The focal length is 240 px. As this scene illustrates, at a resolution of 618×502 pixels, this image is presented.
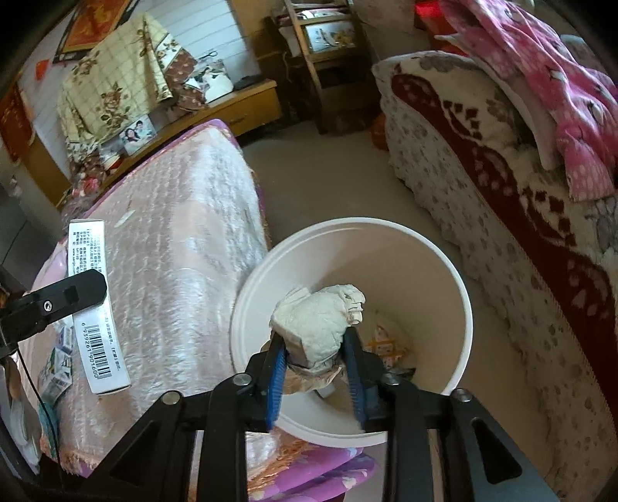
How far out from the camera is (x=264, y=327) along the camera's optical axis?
0.32m

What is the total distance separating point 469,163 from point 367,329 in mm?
390

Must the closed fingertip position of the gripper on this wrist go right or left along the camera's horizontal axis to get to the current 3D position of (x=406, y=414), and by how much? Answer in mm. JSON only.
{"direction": "right", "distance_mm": 27}

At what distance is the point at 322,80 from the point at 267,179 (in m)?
0.67

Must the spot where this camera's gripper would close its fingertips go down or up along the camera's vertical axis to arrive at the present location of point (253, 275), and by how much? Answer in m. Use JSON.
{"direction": "up", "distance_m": 0.035}

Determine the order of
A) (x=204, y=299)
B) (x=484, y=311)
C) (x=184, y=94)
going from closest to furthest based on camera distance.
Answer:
(x=204, y=299) < (x=484, y=311) < (x=184, y=94)

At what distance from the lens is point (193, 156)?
0.42m

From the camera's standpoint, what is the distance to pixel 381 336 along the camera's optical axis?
431mm

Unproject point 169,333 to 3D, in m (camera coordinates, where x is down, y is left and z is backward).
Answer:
(0.052, 0.125, -0.179)

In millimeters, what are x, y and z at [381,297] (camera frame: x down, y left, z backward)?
(43, -127, -417)

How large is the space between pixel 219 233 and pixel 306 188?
2.501ft

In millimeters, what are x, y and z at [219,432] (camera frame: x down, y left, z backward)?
(44, 26, -53)

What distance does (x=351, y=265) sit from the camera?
36.6cm

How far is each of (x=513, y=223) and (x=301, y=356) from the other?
15.88 inches

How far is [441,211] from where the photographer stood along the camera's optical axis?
609 mm

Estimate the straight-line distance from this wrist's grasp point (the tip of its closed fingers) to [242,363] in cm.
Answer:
14.5

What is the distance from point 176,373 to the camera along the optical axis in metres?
0.16

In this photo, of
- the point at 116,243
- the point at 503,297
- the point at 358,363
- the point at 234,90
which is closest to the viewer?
the point at 358,363

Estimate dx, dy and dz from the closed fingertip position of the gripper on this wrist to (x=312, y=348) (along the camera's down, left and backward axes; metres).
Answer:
(-0.002, 0.001, 0.022)

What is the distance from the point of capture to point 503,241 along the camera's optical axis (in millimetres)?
346

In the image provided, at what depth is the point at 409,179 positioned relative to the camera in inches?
28.99

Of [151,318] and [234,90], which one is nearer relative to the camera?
[151,318]

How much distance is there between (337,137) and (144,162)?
1.02 m

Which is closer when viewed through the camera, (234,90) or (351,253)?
(351,253)

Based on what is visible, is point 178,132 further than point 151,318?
Yes

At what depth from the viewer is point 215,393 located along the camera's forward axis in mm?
69

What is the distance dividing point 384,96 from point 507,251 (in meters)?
0.60
